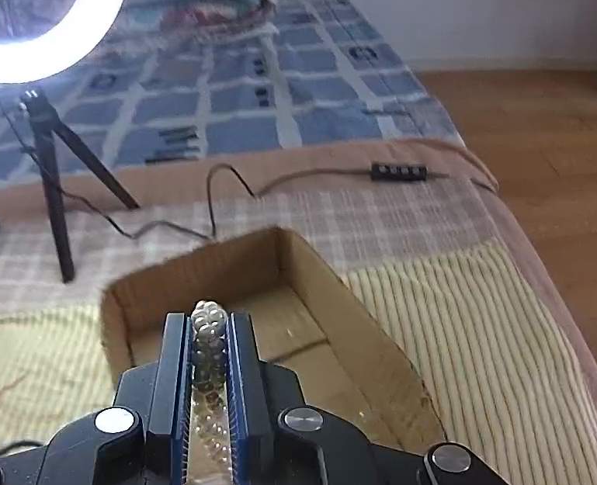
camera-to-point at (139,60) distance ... 105.1 centimeters
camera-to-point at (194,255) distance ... 39.1 centimeters
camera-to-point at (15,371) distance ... 36.3 centimeters
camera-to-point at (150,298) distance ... 38.8 centimeters
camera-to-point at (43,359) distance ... 37.5 centimeters
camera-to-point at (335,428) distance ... 8.0 centimeters
